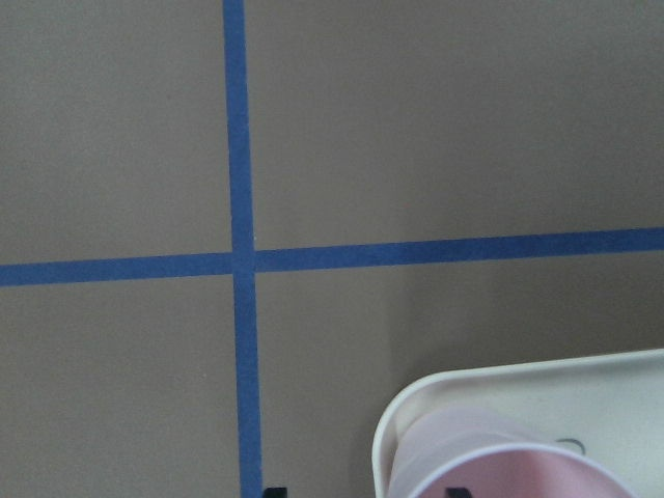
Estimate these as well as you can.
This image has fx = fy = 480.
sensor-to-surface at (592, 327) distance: 20.7 cm
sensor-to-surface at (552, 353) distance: 20.8 cm
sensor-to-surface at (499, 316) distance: 21.0 cm
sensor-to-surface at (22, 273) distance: 22.3 cm
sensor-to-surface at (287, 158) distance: 21.9 cm
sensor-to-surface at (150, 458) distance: 21.5 cm
